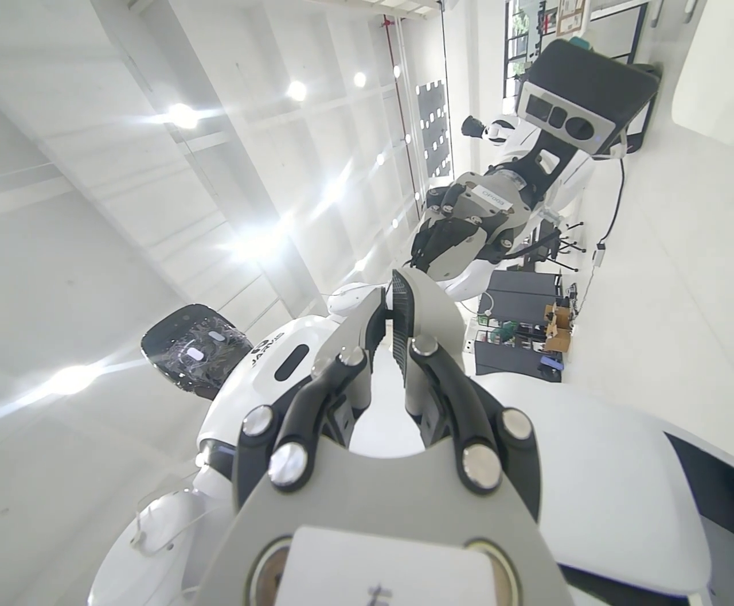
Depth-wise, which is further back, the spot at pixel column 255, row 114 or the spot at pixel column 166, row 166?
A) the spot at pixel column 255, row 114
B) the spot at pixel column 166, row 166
A
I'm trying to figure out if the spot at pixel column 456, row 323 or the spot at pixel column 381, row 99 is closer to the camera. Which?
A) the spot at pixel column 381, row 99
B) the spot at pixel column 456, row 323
B
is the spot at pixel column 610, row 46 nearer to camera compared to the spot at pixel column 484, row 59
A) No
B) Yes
B
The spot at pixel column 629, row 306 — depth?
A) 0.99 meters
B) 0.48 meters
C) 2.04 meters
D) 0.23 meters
C
